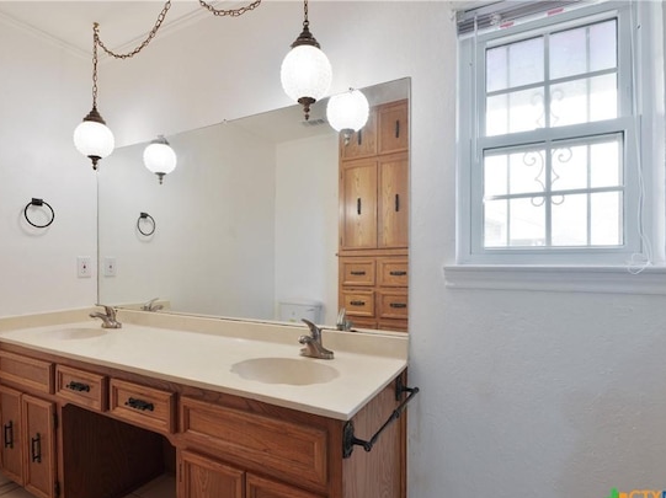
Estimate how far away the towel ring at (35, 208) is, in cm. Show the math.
Edge pixels: (22, 213), (55, 213)
Real size ~ 18.4 cm
Size in the image = 55 - 22 = 33 px
Focal length ~ 350 px
Distance from the camera = focal length * real size / size in the image = 350 * 18.4 / 33 = 195.2 cm
